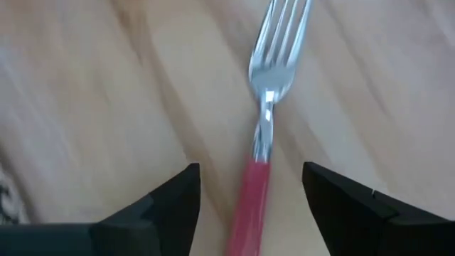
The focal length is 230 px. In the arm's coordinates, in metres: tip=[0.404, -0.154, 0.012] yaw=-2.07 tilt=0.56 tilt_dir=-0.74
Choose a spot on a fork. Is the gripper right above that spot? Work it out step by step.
Fork: at (262, 135)
Where the gripper would land: (246, 171)
Error right in the image ≈ 0.009 m
Error up in the image ≈ 0.019 m
Image right, in the arm's axes = (cos(yaw), sin(yaw)) = (cos(-2.07), sin(-2.07)) = (-0.479, -0.878)
Image up, in the arm's axes = (-sin(yaw), cos(yaw)) = (0.878, -0.479)
Move = error right · image right + error up · image up = 0.009 · (-0.479, -0.878) + 0.019 · (0.878, -0.479) = (0.012, -0.017) m
New position = tip + move = (0.404, -0.154) + (0.012, -0.017) = (0.416, -0.171) m
Length of the move = √(0.012² + (-0.017)²) = 0.021 m
Lined up (within 0.02 m)? 0.021 ≥ 0.02, so no
